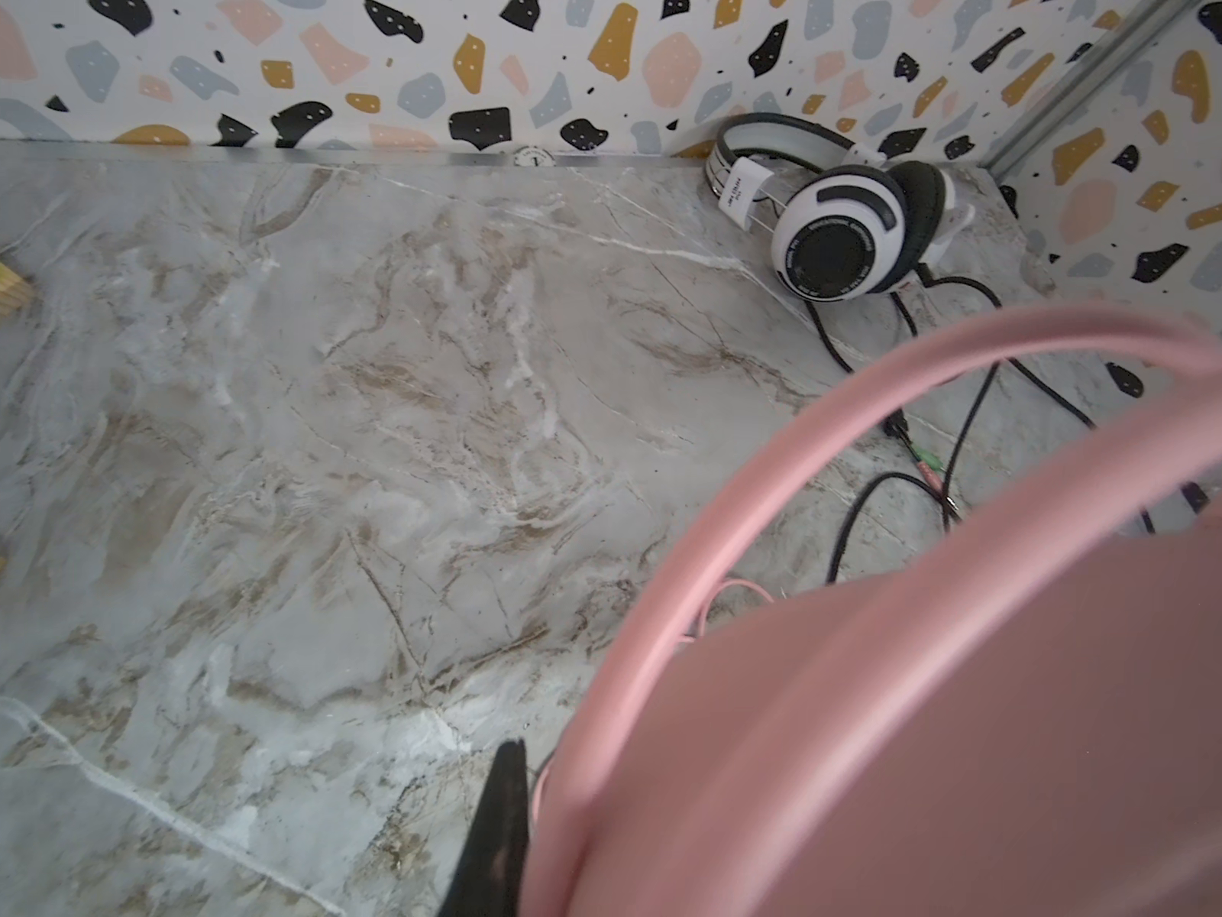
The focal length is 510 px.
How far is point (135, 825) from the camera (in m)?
0.255
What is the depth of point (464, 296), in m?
0.400
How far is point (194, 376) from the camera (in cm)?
33.3
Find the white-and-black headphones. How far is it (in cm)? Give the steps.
Position in the image: (865, 221)
Opposite edges: (706, 174), (938, 256)
Size in the image = √((938 − 706)² + (256 − 174)²) = 246 px
Real size ≈ 21.0 cm
Depth = focal length × real size / size in the image = 510 × 21.0 / 246 = 43.5 cm
